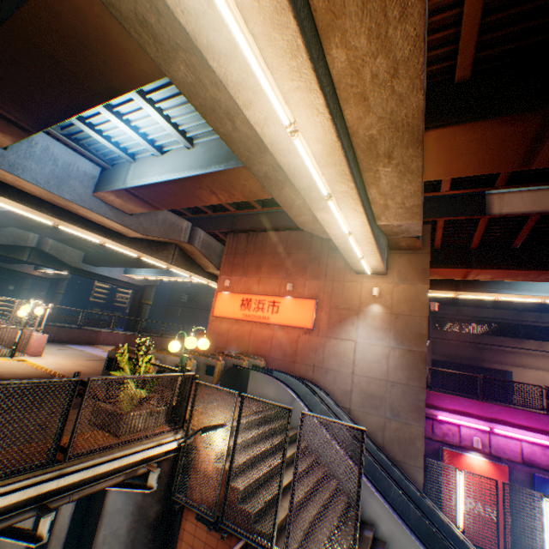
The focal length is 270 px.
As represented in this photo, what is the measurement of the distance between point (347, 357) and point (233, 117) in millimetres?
11299

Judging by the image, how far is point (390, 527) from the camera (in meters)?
7.41

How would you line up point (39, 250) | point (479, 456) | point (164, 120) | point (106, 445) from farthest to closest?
point (39, 250)
point (479, 456)
point (164, 120)
point (106, 445)

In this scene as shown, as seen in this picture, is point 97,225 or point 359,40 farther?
point 97,225

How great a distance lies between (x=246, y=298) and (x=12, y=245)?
1099 inches

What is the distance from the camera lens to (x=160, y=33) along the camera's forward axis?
4516 millimetres

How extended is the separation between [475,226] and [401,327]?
21.9 feet

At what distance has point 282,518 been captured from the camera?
5645 millimetres

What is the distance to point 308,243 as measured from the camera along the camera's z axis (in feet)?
52.5

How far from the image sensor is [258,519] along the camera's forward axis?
5438 millimetres

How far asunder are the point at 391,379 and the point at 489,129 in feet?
32.6

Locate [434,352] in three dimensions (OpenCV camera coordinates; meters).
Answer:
(19.21, 9.32, 32.97)

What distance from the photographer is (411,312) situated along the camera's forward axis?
1259cm

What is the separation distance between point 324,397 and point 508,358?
28.9 meters

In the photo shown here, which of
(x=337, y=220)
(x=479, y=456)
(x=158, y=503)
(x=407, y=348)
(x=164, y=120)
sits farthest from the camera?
(x=479, y=456)

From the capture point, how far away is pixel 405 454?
11.2 meters

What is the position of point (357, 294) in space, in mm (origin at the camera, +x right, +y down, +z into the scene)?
(4194, 1021, 13906)

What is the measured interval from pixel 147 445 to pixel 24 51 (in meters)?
9.04

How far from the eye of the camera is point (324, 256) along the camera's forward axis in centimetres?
1530

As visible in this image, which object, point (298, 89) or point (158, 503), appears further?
point (158, 503)

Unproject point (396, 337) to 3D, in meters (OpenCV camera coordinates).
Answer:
(5.60, 2.89, 12.57)

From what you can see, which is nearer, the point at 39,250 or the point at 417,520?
the point at 417,520

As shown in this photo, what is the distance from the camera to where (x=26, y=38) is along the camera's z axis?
5.91m
